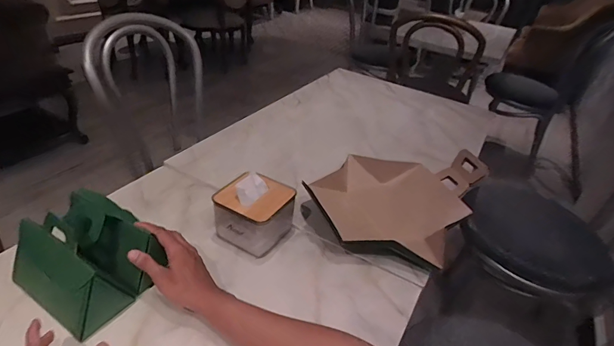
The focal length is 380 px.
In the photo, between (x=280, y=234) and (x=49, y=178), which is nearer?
(x=280, y=234)

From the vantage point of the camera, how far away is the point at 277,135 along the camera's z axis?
99.4cm

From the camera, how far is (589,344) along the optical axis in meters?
1.294

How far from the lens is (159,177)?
2.618 feet

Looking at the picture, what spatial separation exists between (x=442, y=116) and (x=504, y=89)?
1317mm

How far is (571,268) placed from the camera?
4.119ft

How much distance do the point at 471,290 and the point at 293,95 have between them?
0.911 meters

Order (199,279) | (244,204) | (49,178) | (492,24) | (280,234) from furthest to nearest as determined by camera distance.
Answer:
1. (492,24)
2. (49,178)
3. (280,234)
4. (244,204)
5. (199,279)

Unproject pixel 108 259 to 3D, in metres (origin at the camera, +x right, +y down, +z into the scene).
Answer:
(-0.297, 0.130, 0.564)

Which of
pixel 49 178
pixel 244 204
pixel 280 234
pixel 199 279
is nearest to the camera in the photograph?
pixel 199 279

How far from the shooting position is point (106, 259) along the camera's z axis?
1.860 feet

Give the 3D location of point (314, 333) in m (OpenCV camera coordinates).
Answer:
(0.009, 0.187, 0.438)

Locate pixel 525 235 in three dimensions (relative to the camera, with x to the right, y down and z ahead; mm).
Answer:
(779, 222, 1344)

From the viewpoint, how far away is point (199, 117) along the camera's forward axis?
133.1 centimetres

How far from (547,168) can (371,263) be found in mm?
2234

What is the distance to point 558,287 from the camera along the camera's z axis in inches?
39.14

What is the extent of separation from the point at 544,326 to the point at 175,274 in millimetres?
1312

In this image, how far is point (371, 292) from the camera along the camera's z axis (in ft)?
1.970

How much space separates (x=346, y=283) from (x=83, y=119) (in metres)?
1.970

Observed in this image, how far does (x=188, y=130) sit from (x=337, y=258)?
2.885 feet

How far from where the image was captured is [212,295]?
0.505 metres

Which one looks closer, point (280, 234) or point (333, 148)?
point (280, 234)
